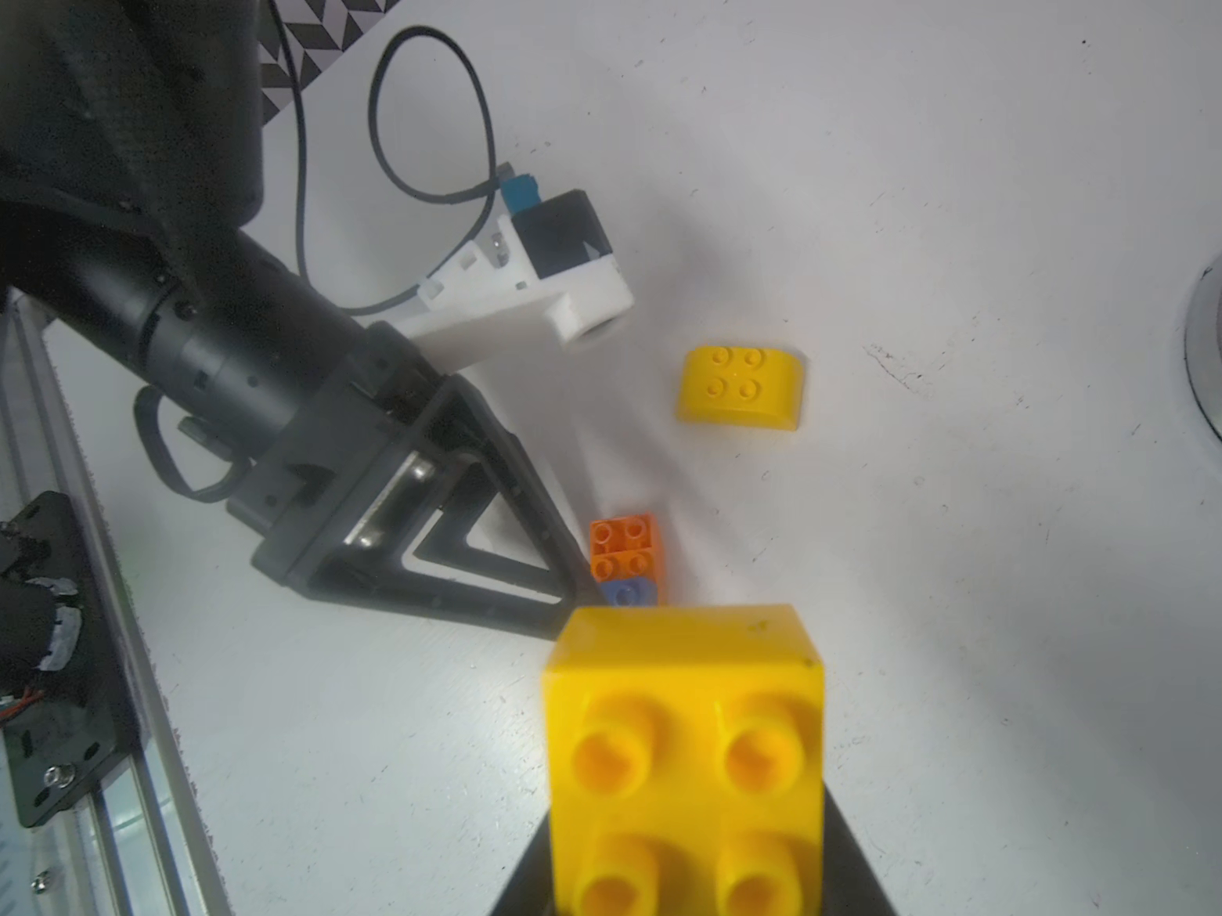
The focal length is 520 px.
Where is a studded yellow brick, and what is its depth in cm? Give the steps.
Position in the image: (685, 696)
Endpoints: (549, 772), (821, 772)
Apparent size = 821 - 549 = 272 px
Real size ≈ 3.3 cm
Distance = focal length * real size / apparent size = 520 * 3.3 / 272 = 6.3 cm
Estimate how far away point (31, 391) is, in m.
0.392
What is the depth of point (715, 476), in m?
0.256
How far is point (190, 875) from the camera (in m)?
0.259
